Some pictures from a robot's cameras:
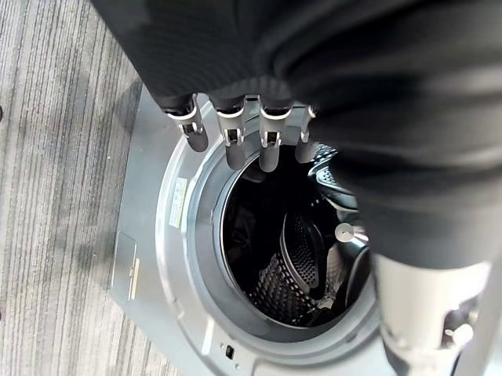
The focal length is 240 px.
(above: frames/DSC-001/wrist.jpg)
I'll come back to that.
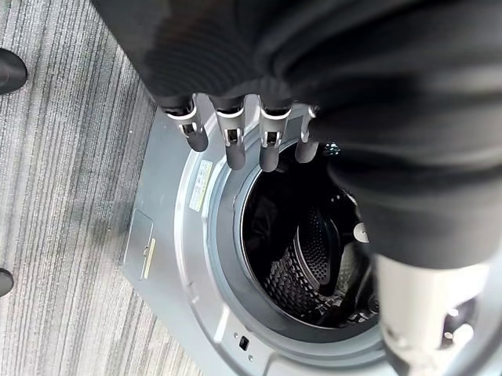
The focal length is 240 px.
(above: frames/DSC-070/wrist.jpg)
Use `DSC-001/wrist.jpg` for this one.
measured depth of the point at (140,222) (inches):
17.9
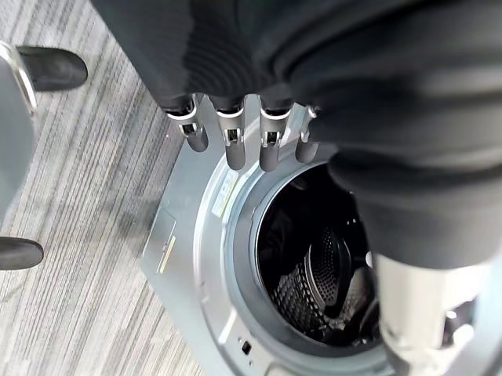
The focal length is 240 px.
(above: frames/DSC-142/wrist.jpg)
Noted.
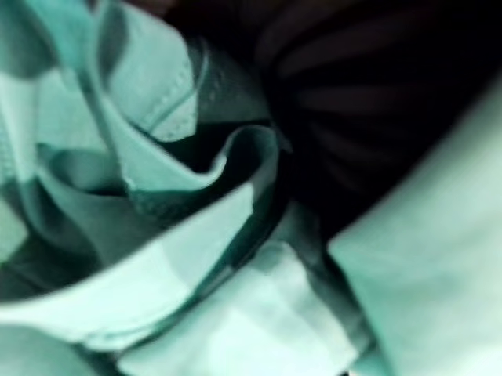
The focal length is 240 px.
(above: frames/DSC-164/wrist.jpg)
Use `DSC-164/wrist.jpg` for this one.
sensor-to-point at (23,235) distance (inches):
2.8
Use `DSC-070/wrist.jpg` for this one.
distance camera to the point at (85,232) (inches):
18.7
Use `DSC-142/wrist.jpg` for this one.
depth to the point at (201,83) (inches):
3.0
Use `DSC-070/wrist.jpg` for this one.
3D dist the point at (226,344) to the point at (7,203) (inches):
16.4
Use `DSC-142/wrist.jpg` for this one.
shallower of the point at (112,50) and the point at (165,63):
point at (165,63)
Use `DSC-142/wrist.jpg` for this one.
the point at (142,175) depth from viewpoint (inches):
20.3
